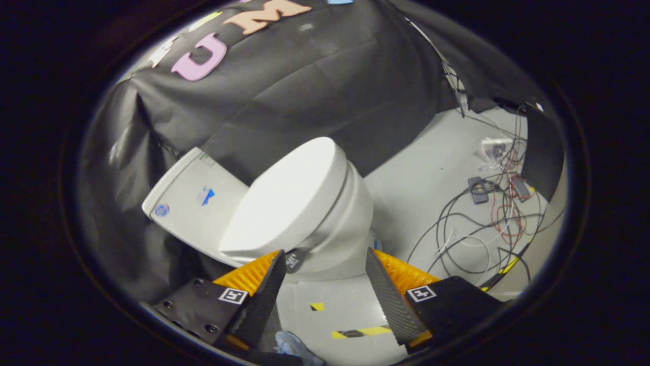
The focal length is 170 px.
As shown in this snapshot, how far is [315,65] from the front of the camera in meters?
0.495

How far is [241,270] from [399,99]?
0.894 meters

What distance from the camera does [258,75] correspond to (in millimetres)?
492

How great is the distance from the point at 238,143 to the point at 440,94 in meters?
1.164

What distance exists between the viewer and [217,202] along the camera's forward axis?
0.488 meters

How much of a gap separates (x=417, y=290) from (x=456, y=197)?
63.4cm

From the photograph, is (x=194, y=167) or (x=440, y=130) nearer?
(x=194, y=167)

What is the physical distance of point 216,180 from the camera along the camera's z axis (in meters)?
0.517

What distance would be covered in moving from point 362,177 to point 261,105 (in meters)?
0.677

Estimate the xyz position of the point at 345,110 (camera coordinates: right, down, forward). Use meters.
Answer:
(0.073, -0.402, 0.661)

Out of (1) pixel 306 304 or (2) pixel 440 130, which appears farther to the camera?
(2) pixel 440 130

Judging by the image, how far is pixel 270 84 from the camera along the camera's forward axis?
531 millimetres

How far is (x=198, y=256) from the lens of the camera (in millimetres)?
479

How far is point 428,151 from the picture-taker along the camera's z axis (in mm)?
762

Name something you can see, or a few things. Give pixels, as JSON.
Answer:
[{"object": "toilet", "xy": [325, 223]}]

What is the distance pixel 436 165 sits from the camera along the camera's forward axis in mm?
672

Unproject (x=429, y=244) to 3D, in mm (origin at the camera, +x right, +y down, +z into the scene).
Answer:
(343, 214, 465)

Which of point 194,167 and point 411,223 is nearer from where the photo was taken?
point 194,167
